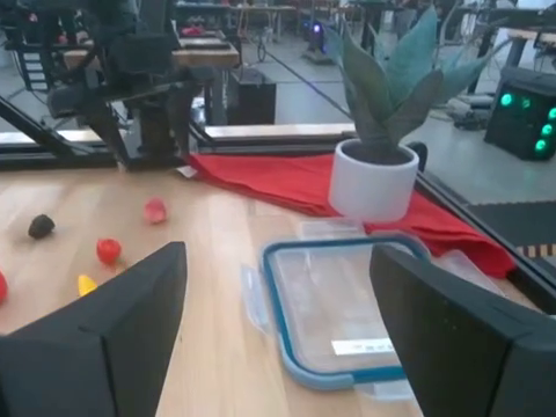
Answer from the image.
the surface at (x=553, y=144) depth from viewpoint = 299 cm
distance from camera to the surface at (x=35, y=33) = 160 cm
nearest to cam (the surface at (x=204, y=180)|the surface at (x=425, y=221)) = The surface at (x=425, y=221)
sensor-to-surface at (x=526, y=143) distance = 302 cm
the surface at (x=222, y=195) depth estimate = 51 cm
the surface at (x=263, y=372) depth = 28 cm
